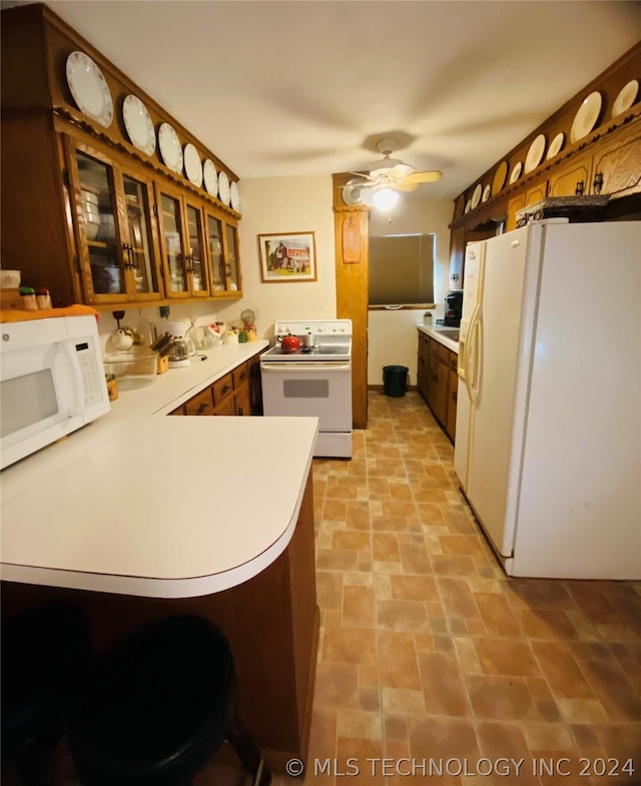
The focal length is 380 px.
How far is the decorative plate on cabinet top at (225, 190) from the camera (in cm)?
314.1
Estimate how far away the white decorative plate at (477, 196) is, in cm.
364.5
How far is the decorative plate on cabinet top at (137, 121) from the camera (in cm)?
193.9
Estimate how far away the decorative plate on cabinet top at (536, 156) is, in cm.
254.7
